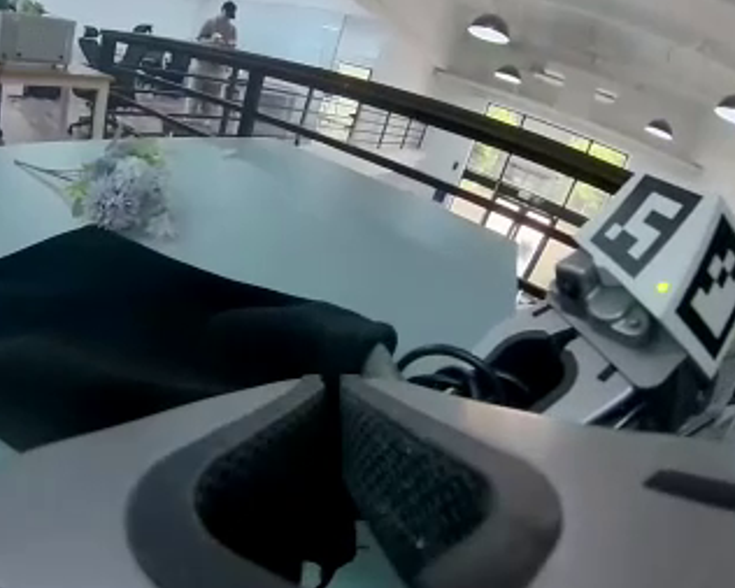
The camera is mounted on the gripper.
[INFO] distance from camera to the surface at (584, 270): 18.7 centimetres.
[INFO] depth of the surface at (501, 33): 324.0 centimetres.
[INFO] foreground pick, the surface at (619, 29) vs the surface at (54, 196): The surface at (54, 196).
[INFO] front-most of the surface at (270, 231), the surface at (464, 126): The surface at (270, 231).
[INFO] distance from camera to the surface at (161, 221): 34.4 centimetres.
